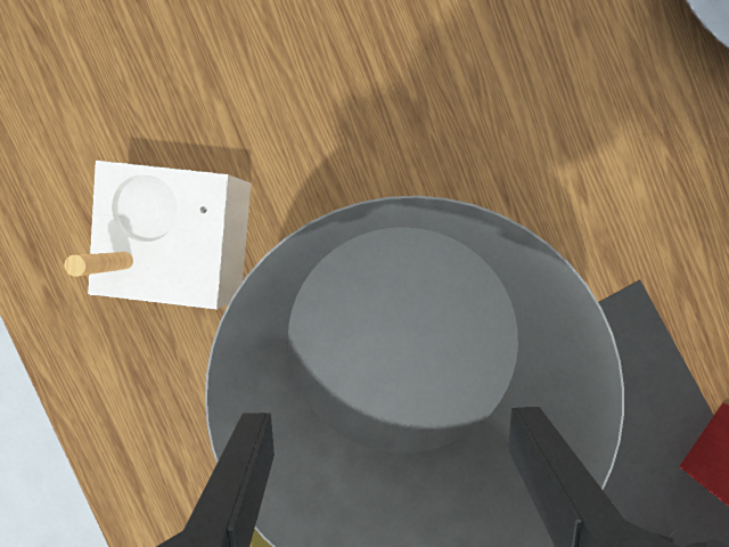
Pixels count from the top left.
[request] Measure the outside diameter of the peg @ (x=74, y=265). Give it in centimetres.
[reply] 1.2
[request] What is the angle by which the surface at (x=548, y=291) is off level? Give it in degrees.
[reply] 86
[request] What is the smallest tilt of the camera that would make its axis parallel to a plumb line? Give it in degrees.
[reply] 6
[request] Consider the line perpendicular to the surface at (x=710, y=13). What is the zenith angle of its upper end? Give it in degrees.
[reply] 22
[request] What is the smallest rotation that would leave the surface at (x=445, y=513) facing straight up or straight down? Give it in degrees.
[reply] 86
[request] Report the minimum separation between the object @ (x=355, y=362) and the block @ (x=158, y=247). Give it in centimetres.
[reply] 3.3
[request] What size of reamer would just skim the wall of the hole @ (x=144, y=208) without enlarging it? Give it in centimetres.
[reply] 4.6
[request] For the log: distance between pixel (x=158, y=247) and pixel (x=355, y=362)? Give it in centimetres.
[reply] 16.7
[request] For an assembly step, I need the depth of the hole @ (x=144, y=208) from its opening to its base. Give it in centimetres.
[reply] 0.7
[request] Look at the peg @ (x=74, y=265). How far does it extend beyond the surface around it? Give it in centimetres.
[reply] 5.1
